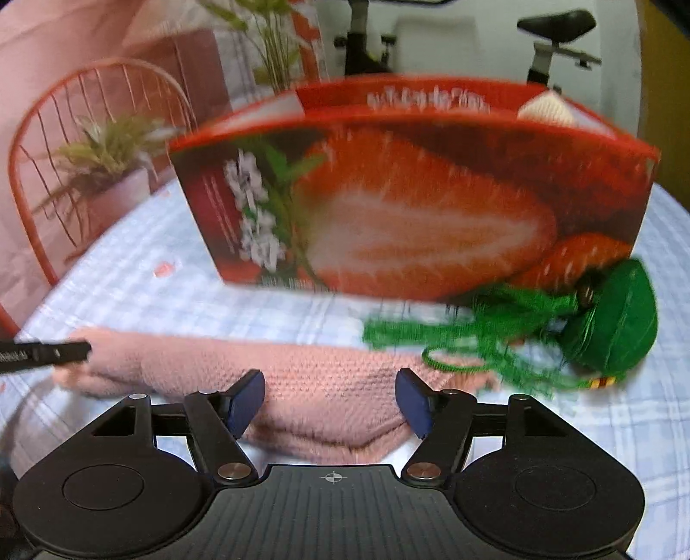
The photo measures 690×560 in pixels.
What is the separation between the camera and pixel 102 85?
371mm

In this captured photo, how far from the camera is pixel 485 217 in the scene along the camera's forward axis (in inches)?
6.05

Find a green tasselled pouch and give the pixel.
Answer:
(613,324)

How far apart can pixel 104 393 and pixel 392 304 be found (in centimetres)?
22.7

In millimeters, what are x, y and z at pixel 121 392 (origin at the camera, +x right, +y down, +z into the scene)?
(-154, 68, 194)

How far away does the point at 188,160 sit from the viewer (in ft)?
0.614

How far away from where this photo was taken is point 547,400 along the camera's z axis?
142 mm

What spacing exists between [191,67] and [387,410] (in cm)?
73.5

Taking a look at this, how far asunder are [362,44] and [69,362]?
1.114 metres

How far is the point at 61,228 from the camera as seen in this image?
41.5 centimetres

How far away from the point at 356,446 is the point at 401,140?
0.144m

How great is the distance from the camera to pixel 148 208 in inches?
18.47

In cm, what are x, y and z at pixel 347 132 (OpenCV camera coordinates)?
(0.8, -8.4, 14.6)

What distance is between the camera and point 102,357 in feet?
0.637

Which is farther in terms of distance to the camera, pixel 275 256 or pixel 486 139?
pixel 275 256

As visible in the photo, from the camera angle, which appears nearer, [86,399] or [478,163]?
[478,163]

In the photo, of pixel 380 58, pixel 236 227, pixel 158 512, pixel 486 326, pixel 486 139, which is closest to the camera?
pixel 158 512

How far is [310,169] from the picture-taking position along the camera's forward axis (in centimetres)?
16.8
